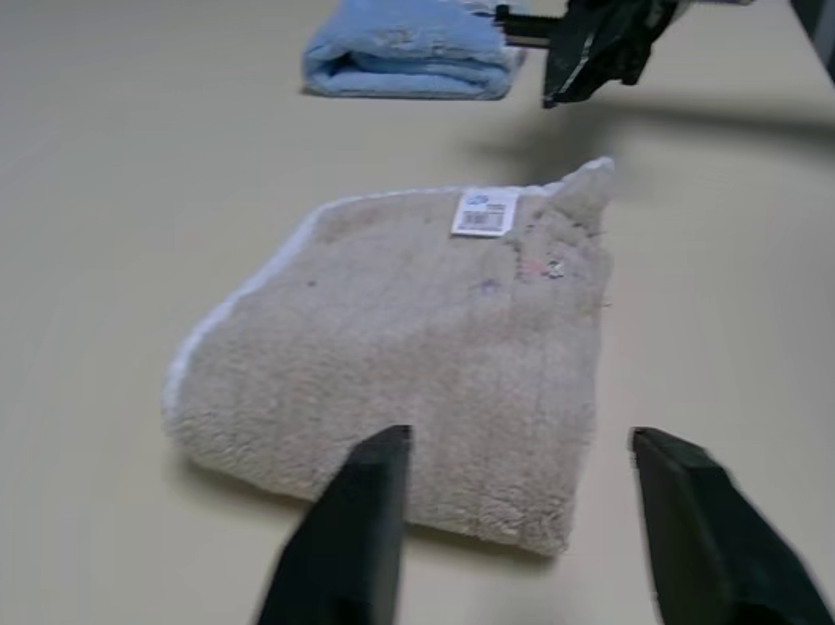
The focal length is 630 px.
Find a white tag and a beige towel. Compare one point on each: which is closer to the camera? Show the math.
White tag: pixel (486, 211), depth ≈ 27.8 cm
Beige towel: pixel (380, 321), depth ≈ 22.9 cm
Compare the depths: 22.9 < 27.8
Closer: beige towel
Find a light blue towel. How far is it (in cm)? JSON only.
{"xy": [380, 48], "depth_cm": 47.1}
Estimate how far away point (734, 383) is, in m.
0.274
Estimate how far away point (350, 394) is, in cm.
21.4
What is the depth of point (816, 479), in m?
0.237
